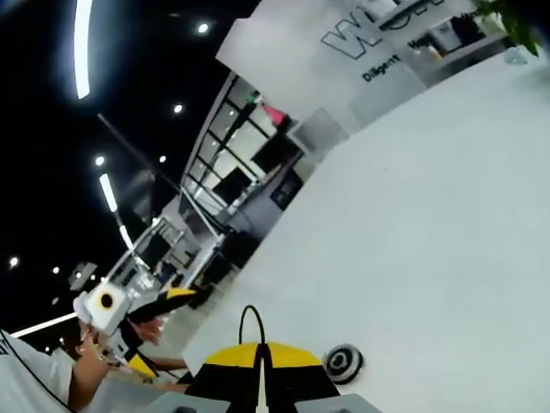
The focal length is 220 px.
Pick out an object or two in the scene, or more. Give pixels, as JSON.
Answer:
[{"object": "ring", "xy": [244, 323]}]

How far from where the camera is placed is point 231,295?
1.912 feet

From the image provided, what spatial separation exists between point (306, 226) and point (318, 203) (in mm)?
105

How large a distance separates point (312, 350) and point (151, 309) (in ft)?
0.798

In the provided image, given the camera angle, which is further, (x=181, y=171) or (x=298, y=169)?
(x=181, y=171)

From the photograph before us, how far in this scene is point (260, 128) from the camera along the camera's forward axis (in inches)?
139.17

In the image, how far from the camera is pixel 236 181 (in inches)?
113.48

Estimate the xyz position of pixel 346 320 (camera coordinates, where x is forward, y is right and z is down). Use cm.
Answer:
(23.3, 9.0, 13.7)

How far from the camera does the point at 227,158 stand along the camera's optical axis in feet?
14.201

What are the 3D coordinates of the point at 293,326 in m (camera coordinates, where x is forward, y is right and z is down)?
(0.296, 0.030, 0.179)

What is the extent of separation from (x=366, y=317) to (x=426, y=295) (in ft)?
0.250

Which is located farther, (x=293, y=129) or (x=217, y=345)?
(x=293, y=129)

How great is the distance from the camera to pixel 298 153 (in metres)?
2.372

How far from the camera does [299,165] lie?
7.642ft

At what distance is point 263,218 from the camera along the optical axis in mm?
2408

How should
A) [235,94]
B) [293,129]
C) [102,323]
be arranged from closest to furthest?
1. [102,323]
2. [293,129]
3. [235,94]

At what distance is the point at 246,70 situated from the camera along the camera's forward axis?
7.515 feet

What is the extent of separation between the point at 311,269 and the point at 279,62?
2.479m
